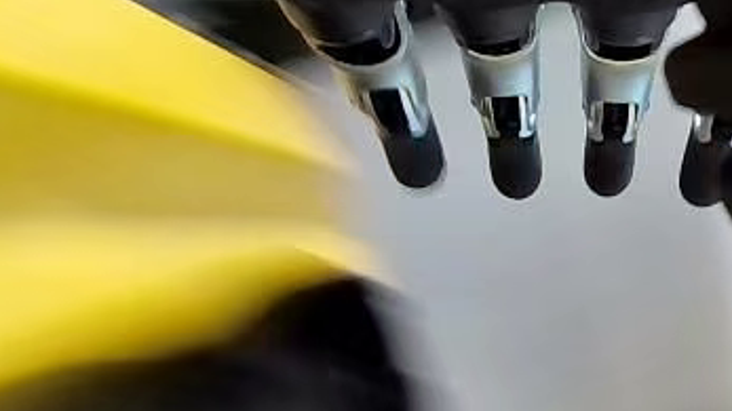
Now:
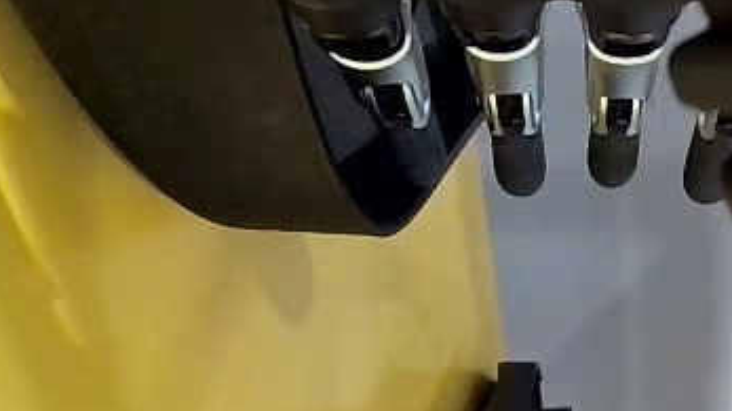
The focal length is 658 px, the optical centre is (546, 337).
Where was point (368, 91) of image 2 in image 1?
on the gripper
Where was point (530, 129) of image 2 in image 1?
on the gripper
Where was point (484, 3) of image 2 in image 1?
on the gripper
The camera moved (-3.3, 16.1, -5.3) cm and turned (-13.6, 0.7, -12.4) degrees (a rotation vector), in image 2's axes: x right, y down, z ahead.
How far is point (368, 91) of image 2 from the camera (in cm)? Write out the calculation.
Same point in image 1: it moves with the camera, so can't triangulate
Estimated depth: about 13.4 cm
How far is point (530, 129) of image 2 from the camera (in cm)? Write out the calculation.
Same point in image 1: it moves with the camera, so can't triangulate
Estimated depth: about 17.9 cm
